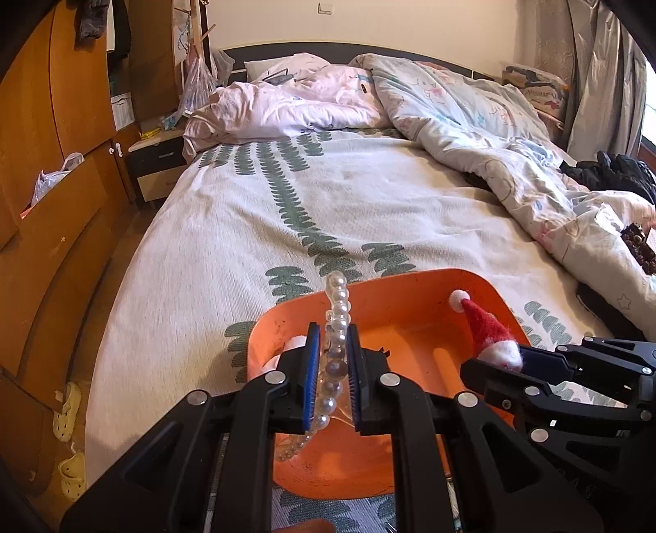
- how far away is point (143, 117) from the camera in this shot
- That's 42.7 inches.
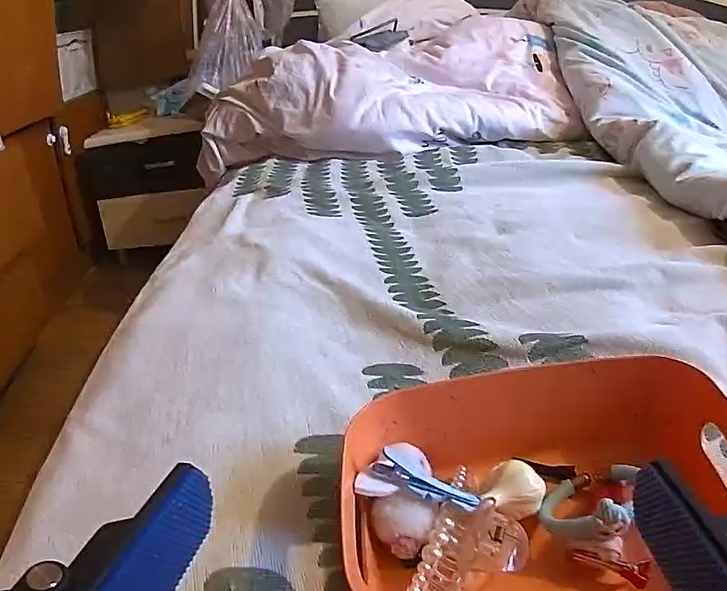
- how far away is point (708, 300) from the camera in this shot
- That's 17.0 inches.
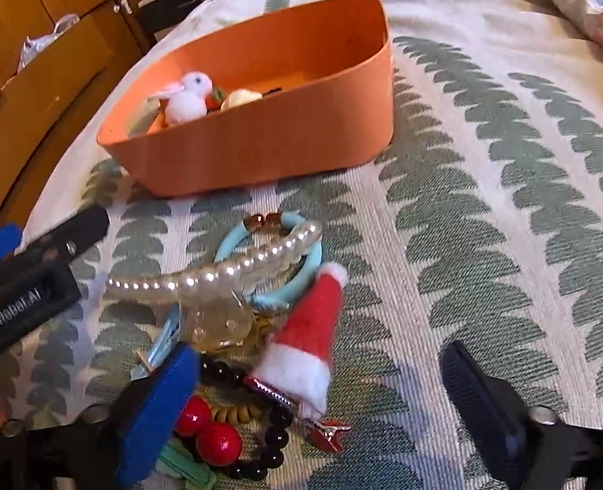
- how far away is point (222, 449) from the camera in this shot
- That's 4.5 inches.
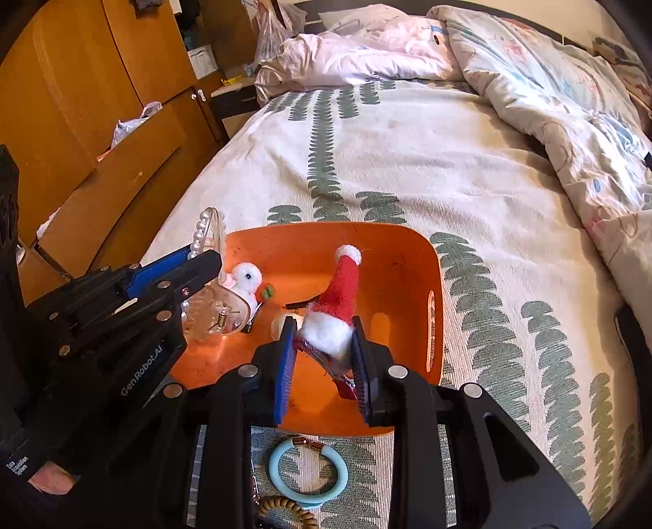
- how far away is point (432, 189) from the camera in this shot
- That's 11.3 inches.
